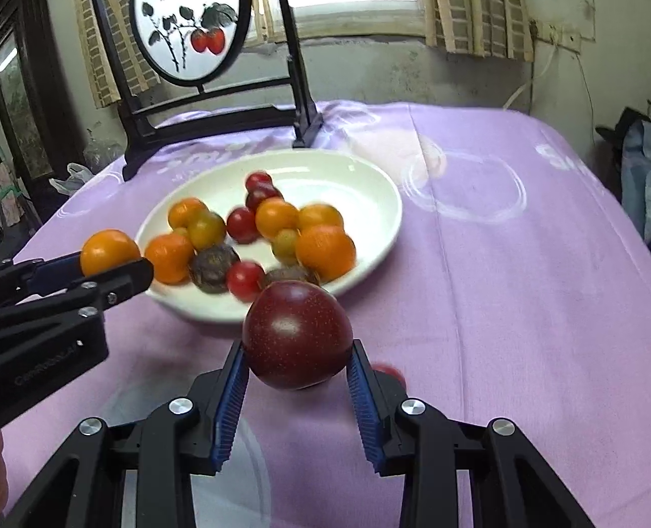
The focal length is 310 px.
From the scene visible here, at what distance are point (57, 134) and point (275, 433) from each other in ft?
5.570

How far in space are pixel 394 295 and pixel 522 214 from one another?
174 millimetres

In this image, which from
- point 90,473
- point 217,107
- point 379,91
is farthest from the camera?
point 217,107

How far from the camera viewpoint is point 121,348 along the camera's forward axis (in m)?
0.214

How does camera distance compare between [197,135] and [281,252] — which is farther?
[197,135]

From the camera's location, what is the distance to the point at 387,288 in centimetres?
23.7

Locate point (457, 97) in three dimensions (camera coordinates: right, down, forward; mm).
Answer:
(465, -572, 893)

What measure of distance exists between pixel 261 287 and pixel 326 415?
96 millimetres

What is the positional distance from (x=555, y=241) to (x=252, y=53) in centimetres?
108.9

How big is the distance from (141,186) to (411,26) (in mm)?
916

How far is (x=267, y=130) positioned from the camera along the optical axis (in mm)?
500

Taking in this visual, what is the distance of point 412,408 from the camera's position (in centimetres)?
7.6

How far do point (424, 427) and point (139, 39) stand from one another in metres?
0.678

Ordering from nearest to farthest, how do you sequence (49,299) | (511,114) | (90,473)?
(90,473) < (49,299) < (511,114)

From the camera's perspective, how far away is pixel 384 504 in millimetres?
127

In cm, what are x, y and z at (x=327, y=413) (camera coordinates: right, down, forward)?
(0.2, 9.0, 17.1)

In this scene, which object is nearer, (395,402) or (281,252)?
(395,402)

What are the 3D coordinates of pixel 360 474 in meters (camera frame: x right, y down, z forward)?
(0.022, 0.115, 0.142)

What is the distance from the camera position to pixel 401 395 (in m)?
0.085

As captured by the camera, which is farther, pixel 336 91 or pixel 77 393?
pixel 336 91

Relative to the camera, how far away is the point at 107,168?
20.53 inches

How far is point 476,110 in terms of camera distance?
0.468m

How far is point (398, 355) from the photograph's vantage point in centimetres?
19.5
